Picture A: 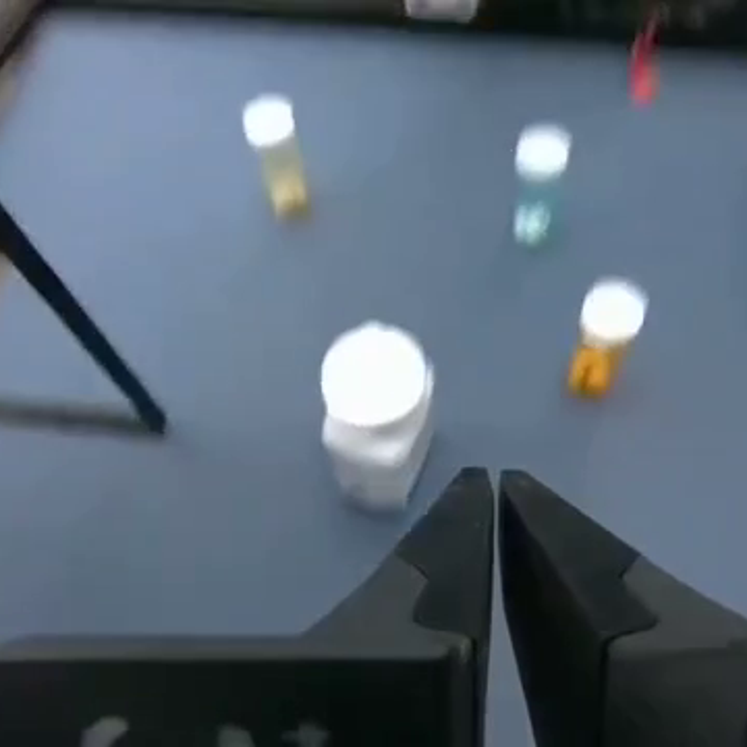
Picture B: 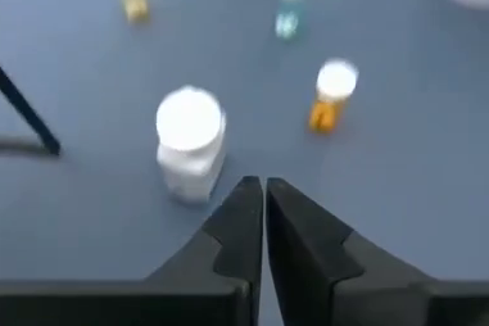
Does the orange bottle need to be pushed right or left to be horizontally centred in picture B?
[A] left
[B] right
A

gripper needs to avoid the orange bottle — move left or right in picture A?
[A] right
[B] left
B

